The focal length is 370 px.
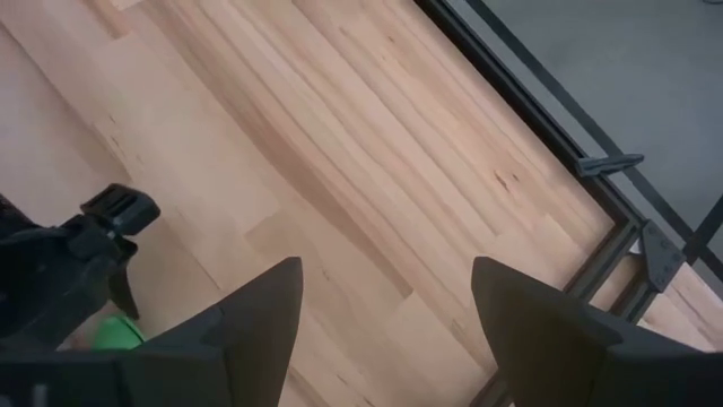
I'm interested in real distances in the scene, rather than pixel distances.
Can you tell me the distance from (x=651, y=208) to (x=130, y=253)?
193.1 centimetres

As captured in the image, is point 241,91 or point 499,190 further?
point 499,190

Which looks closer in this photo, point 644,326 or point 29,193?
point 29,193

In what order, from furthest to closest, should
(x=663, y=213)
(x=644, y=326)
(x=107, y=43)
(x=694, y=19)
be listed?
(x=694, y=19), (x=663, y=213), (x=644, y=326), (x=107, y=43)

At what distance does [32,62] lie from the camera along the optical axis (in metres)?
0.351

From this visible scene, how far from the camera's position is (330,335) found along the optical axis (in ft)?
1.142

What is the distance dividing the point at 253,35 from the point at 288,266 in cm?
38.2

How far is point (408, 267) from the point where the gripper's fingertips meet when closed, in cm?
27.8

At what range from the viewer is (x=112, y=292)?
283mm

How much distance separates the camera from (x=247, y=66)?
0.396 m

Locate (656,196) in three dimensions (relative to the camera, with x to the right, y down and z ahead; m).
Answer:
(1.307, -0.040, 1.585)

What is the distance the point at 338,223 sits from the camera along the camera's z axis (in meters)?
0.376

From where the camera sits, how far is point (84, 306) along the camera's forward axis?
0.670 feet

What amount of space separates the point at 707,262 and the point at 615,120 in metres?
0.721

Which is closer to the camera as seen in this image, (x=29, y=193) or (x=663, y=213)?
(x=29, y=193)

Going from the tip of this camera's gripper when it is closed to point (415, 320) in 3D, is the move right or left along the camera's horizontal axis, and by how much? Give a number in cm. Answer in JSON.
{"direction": "right", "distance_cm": 4.6}

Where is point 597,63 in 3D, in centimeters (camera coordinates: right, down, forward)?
(111.3, -66.0, 169.0)

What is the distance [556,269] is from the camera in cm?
41.7

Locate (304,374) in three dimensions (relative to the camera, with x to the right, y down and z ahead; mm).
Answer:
(-50, 156, 335)

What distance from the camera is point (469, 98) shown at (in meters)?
0.445

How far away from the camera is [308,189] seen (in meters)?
0.377

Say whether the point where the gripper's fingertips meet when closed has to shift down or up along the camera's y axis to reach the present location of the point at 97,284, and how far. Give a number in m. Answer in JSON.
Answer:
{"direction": "down", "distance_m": 0.027}

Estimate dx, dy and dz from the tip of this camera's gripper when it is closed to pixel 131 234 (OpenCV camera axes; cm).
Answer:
(-17.5, 0.3, 15.4)

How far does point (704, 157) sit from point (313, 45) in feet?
6.876

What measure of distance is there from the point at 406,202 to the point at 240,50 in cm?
24.6

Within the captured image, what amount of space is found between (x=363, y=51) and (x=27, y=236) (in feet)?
1.171

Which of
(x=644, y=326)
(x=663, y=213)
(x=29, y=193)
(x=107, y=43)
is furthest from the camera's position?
(x=663, y=213)
